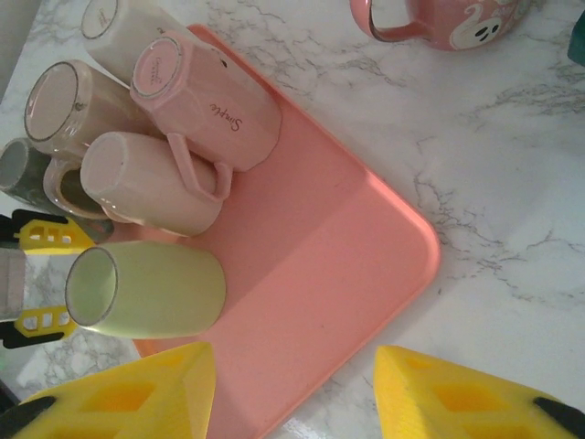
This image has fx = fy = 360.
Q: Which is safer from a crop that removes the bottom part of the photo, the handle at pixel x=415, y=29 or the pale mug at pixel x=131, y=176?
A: the handle
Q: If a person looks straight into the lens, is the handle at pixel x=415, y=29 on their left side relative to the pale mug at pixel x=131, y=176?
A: yes
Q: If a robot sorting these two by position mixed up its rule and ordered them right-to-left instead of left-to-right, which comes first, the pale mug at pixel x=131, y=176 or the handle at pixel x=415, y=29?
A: the handle
